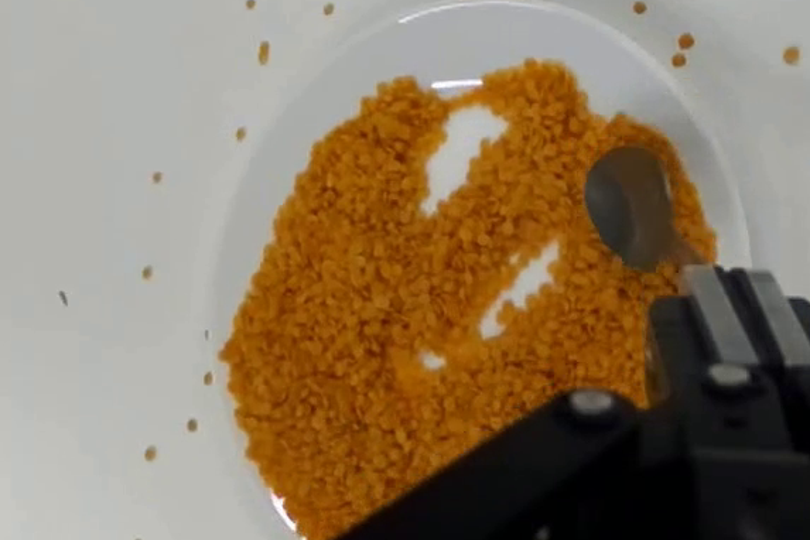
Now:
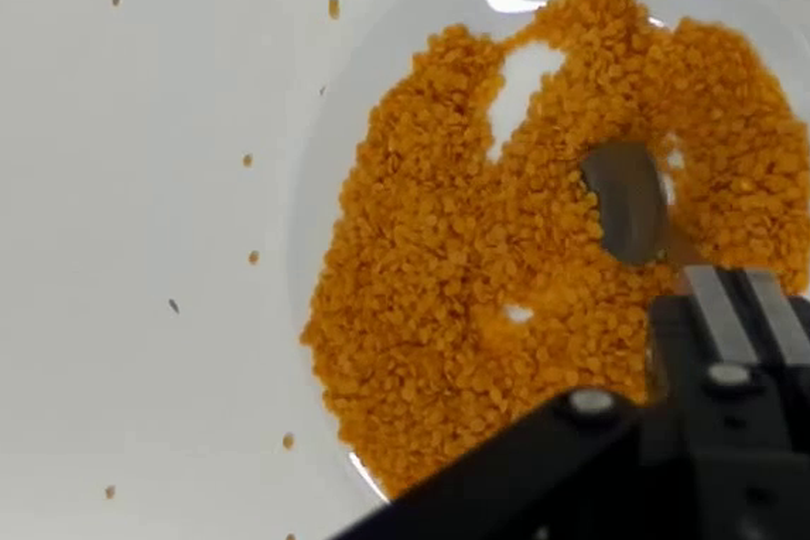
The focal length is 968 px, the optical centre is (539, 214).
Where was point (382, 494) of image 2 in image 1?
[284, 513]
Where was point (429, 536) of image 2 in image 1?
on the gripper
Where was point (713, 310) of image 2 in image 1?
on the gripper
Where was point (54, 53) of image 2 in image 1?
out of view
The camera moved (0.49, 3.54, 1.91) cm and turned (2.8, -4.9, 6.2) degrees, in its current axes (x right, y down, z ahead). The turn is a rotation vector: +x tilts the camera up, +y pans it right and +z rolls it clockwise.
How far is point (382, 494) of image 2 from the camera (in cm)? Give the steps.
Match in image 1: (284, 513)
Lens distortion: small
Without the rotation = (284, 513) rotated by (-2.8, 4.9, -6.2) degrees = (403, 581)
Disparity in y = 581 - 494 = 87 px
Pixels from centre = 581 - 214 = 367 px
Depth = (focal length · move down - pixels from centre · move ahead) / disparity = (968 · 3.54 - 367 · 1.91) / 87 = (3426.72 - 700.97) / 87 = 2725.75 / 87 = 31.3 cm
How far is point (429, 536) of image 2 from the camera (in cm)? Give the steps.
Match in image 1: it moves with the camera, so can't triangulate
Depth ≈ 9.6 cm
